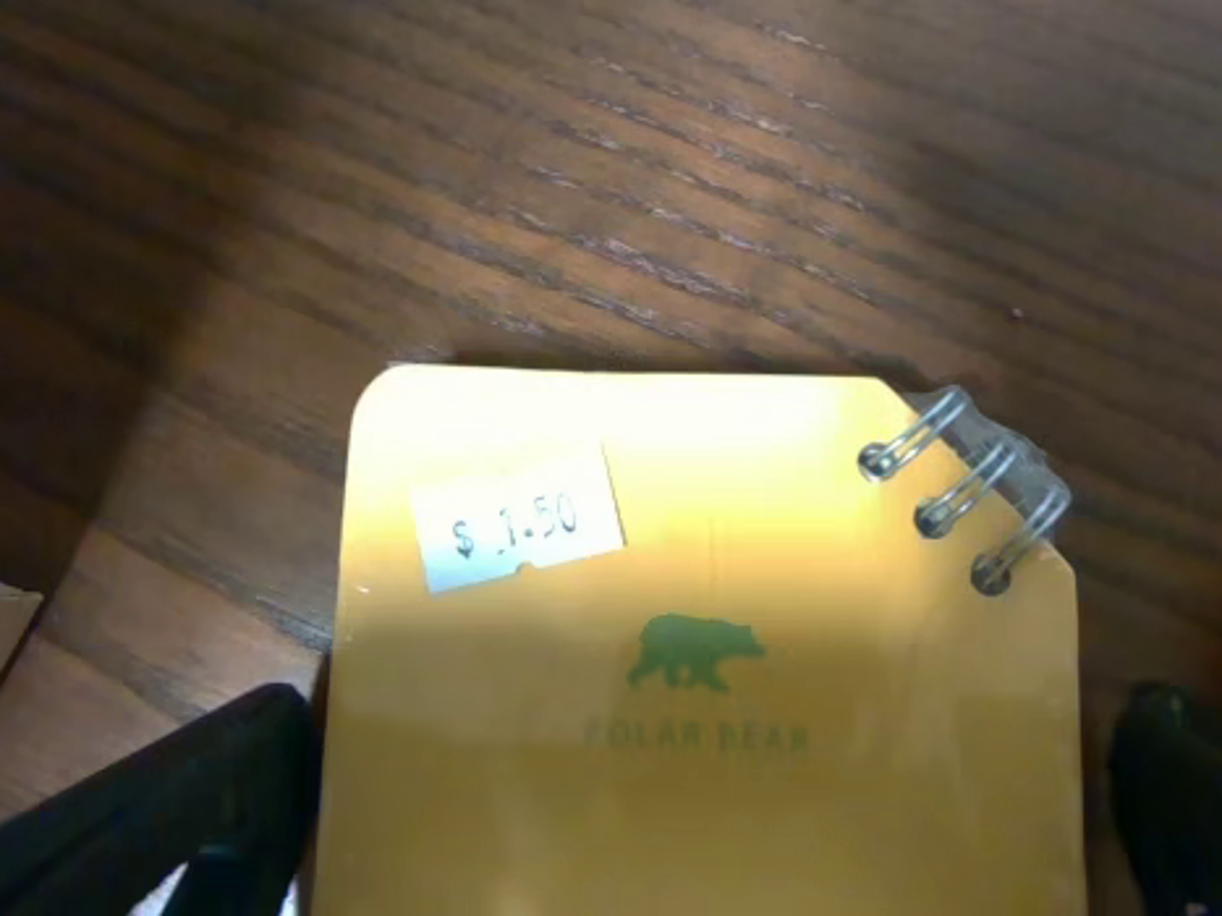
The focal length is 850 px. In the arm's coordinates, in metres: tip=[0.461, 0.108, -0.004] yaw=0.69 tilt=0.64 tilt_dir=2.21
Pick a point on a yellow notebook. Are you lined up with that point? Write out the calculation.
Yellow notebook: at (705, 652)
Spot straight below the gripper: (699, 753)
Offset right in the image: about 0.000 m
Offset up in the image: about 0.011 m
Image right, in the arm's axes = (cos(yaw), sin(yaw)) = (cos(0.69), sin(0.69)) = (0.771, 0.637)
Image up, in the arm's axes = (-sin(yaw), cos(yaw)) = (-0.637, 0.771)
Move = offset right * image right + offset up * image up = 0.000 * (0.771, 0.637) + 0.011 * (-0.637, 0.771) = (-0.007, 0.008) m
Goal = tip + move = (0.461, 0.108) + (-0.007, 0.008) = (0.454, 0.116) m
Distance to move = sqrt((-0.007)^2 + 0.008^2) = 0.011 m
Lined up (within 0.02 m)? 0.011 < 0.02, so yes
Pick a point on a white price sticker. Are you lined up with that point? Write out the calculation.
White price sticker: at (537, 519)
Spot straight below the gripper: (699, 753)
Offset right in the image: about -0.018 m
Offset up in the image: about 0.025 m
Image right, in the arm's axes = (cos(yaw), sin(yaw)) = (cos(0.69), sin(0.69)) = (0.771, 0.637)
Image up, in the arm's axes = (-sin(yaw), cos(yaw)) = (-0.637, 0.771)
Move = offset right * image right + offset up * image up = -0.018 * (0.771, 0.637) + 0.025 * (-0.637, 0.771) = (-0.030, 0.008) m
Goal = tip + move = (0.461, 0.108) + (-0.030, 0.008) = (0.431, 0.116) m
Distance to move = sqrt((-0.030)^2 + 0.008^2) = 0.031 m
Lined up (within 0.02 m)? 0.031 >= 0.02, so no
